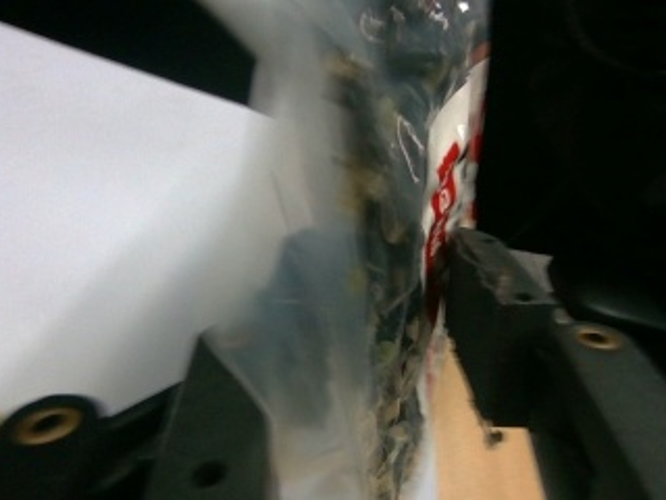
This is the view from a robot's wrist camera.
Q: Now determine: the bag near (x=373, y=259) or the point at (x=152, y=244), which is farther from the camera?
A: point at (x=152, y=244)
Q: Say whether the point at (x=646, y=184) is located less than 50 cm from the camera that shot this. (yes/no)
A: Yes
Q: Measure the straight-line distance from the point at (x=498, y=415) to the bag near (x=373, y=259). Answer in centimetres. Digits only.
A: 3.6
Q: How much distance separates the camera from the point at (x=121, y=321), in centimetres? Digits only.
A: 22.2
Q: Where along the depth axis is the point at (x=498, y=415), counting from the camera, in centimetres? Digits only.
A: 8.1
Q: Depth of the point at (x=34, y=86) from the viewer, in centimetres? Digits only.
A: 36.7
